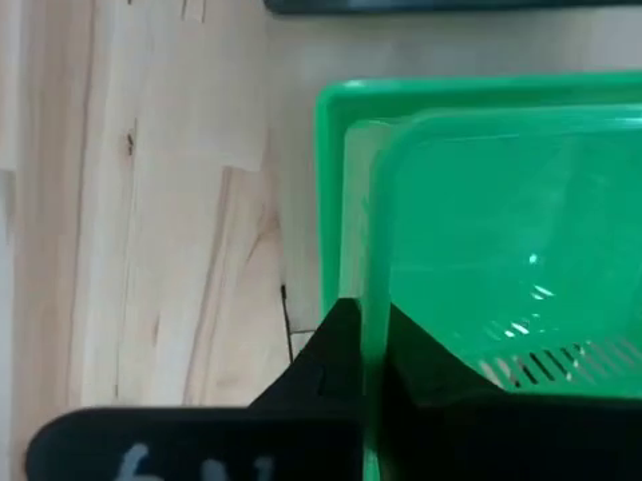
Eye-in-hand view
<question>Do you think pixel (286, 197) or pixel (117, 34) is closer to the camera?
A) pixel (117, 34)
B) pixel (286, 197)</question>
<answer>A</answer>
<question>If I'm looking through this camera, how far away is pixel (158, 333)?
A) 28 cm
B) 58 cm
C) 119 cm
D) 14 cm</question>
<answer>A</answer>
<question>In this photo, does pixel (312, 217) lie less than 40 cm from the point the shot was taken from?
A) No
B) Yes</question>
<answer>B</answer>
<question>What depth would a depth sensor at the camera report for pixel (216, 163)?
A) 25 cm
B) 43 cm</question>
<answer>A</answer>
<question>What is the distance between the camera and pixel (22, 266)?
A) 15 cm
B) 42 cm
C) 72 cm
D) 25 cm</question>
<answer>D</answer>
